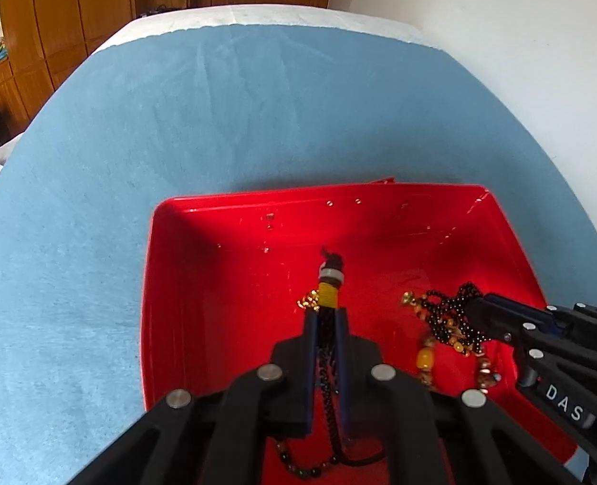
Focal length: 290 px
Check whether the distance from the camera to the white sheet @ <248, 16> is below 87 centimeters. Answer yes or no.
yes
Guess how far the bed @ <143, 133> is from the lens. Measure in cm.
29.5
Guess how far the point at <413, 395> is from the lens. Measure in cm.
6.2
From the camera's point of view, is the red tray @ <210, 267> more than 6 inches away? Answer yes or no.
yes
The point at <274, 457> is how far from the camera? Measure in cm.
14.7
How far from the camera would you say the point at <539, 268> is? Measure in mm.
245
